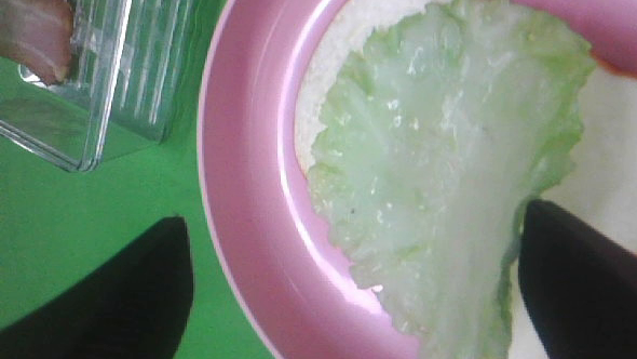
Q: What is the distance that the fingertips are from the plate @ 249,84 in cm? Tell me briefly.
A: Close to 12.7 cm.
